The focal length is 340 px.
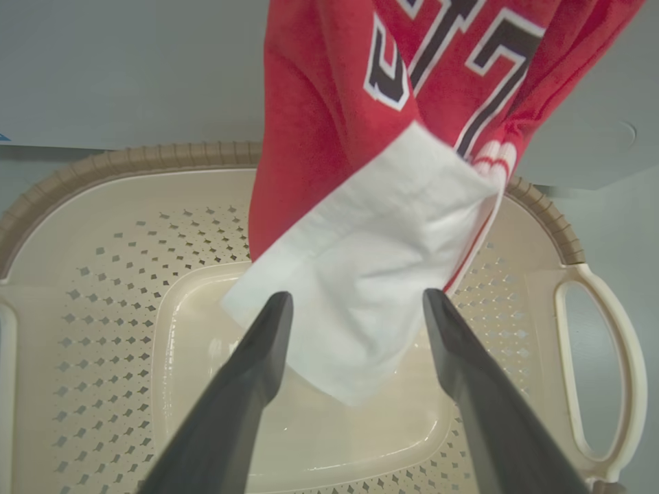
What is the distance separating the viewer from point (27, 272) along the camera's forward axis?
0.142 m

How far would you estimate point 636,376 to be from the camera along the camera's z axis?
12.2cm

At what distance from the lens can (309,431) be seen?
0.711ft

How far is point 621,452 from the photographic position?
0.124 m

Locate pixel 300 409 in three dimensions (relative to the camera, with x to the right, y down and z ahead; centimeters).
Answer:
(-1.9, 10.8, 21.9)

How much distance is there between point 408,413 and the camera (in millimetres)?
227

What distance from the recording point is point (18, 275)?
138mm

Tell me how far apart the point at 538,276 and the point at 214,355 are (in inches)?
7.65

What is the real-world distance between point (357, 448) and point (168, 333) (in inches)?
5.72

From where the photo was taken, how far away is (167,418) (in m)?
0.206

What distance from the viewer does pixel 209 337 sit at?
21.9cm

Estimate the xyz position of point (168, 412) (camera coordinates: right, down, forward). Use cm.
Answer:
(-9.9, 10.2, 20.6)

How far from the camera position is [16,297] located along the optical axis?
0.459 ft

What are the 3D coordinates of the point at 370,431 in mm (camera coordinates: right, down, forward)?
(28, 127, 222)

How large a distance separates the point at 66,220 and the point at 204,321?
0.333ft
